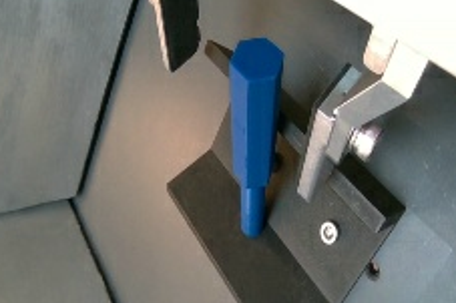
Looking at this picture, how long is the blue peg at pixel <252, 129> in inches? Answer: about 3.9 in
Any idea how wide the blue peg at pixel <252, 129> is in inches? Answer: about 0.8 in
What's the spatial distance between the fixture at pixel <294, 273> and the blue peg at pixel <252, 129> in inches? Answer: about 3.4 in
